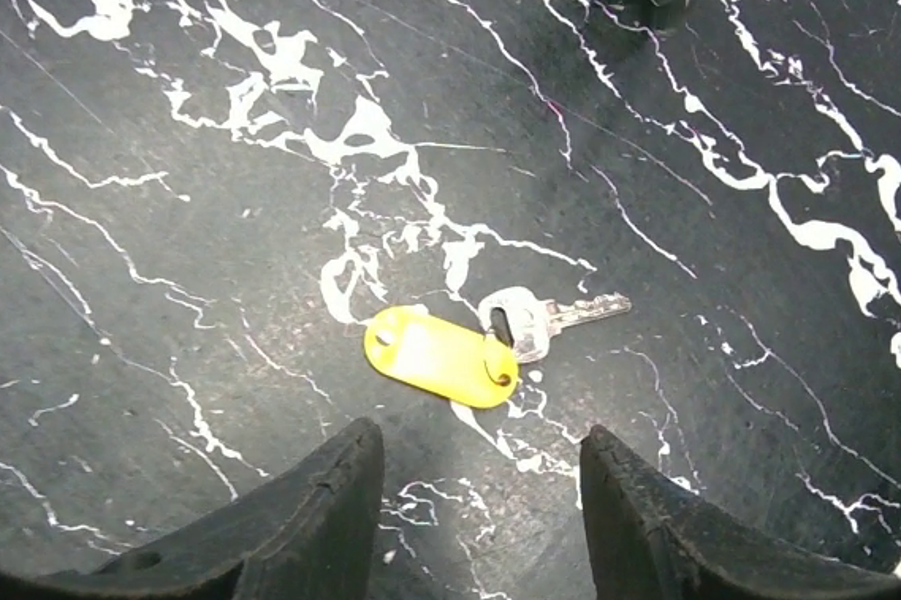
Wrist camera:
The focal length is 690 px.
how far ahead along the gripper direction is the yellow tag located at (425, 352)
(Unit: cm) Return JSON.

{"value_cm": 5.4}

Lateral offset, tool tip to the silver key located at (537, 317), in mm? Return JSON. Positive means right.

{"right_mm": 18}

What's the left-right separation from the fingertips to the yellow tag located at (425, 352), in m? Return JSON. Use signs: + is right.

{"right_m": -0.017}

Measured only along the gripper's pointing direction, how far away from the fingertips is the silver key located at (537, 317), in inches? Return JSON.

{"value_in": 2.8}

